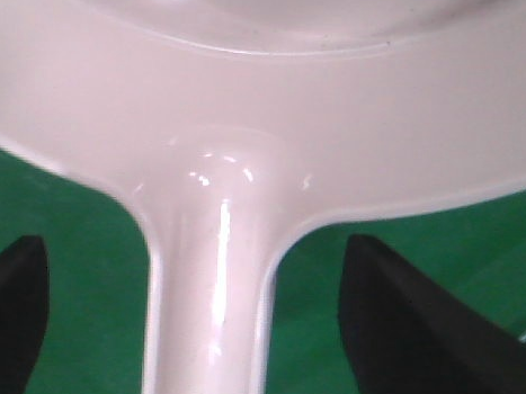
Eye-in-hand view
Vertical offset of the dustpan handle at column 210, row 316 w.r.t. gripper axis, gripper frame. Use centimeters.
down 1.4 centimeters
